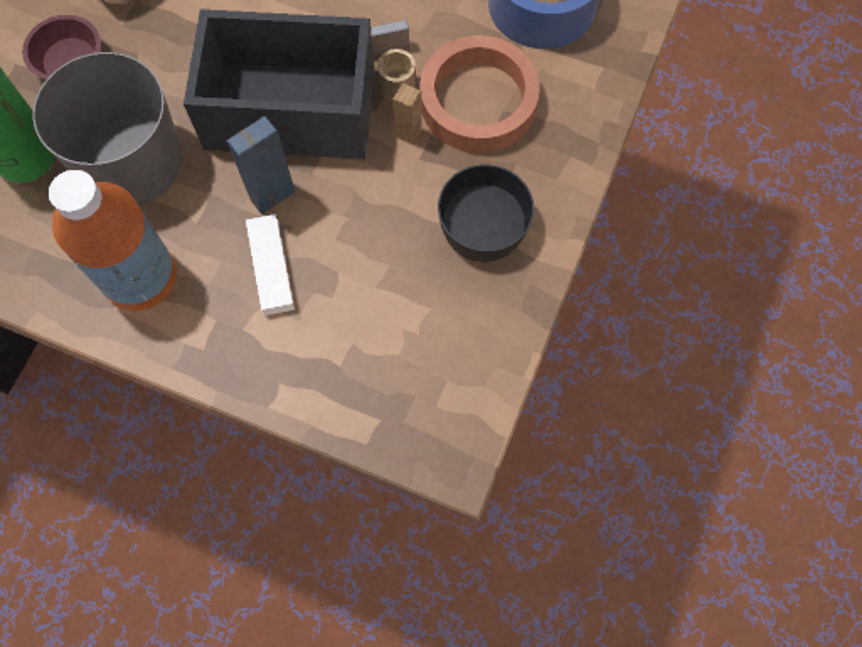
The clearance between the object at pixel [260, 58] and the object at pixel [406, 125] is 2 cm.
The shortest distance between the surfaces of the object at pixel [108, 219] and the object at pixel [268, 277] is 6 cm.
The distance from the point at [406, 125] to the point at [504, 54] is 11 cm.
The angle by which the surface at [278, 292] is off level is 1 deg.
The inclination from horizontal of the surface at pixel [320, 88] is 0 deg.
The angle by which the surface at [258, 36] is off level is 90 deg.
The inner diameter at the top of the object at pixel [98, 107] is 10 cm.
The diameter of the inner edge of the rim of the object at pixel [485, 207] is 7 cm.
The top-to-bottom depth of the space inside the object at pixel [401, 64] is 3 cm.
